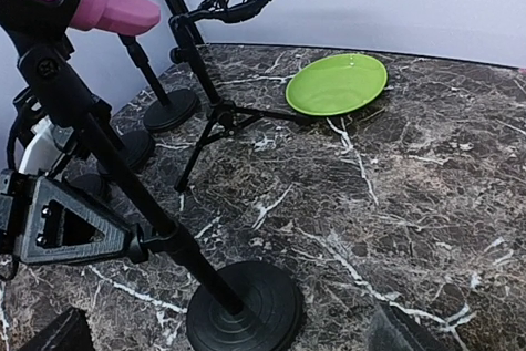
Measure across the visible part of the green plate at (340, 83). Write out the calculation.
Real size: about 15.0 cm
Opposite edges: (287, 101), (385, 68)
Size in pixels = sqrt((385 - 287)^2 + (101 - 68)^2) = 103 px
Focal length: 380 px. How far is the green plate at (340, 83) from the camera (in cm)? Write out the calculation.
Distance = focal length * real size / size in pixels = 380 * 15.0 / 103 = 55.3 cm
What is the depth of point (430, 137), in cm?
40.2
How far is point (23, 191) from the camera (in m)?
0.253
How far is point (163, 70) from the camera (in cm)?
90.9
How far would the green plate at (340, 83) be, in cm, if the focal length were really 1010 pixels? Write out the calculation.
Distance = focal length * real size / size in pixels = 1010 * 15.0 / 103 = 147.1 cm
